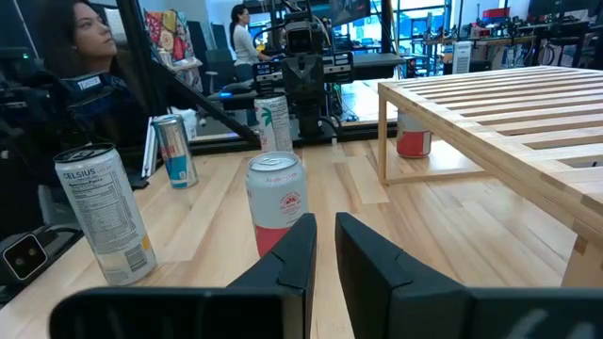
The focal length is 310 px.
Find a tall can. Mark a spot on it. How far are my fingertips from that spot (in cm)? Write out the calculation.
Where the fingertips would meet: pixel (327, 223), depth ≈ 10.9 cm
Tall can: pixel (168, 123), depth ≈ 54.8 cm
Ahead = object depth − fingertip depth = 54.8 − 10.9 = 43.9 cm
Right of the fingertips ≈ -24.4 cm
Down from the fingertips ≈ -10.5 cm
Distance = √(ahead² + right² + down²) = √(43.9² + (-24.4)² + (-10.5)²) = 51.3 cm
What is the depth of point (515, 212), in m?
0.414
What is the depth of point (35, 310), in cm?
32.7
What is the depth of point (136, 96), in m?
0.934
